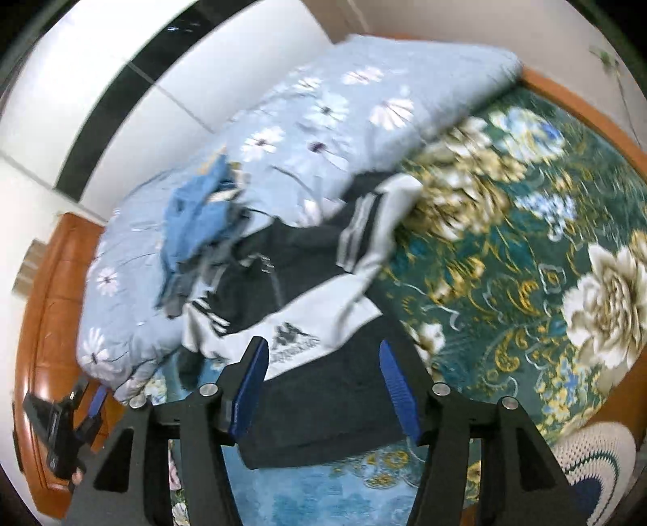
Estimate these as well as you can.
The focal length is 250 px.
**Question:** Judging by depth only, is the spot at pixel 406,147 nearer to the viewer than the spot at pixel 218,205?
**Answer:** Yes.

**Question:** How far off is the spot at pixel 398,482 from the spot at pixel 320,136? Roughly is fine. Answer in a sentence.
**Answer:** The direct distance between the spot at pixel 320,136 and the spot at pixel 398,482 works out to 77 cm.

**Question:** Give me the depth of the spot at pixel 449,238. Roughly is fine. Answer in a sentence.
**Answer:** From the look of it, the spot at pixel 449,238 is 39 cm from the camera.

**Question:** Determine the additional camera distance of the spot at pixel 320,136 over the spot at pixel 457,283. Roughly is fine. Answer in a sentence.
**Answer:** The depth gap between the spot at pixel 457,283 and the farther spot at pixel 320,136 is 21 cm.

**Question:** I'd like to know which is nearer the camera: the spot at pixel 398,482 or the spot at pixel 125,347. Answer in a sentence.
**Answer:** Of the spot at pixel 398,482 and the spot at pixel 125,347, the shallower in depth is the spot at pixel 398,482.

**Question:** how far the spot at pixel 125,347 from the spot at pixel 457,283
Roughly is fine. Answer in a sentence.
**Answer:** The spot at pixel 125,347 and the spot at pixel 457,283 are 103 cm apart.

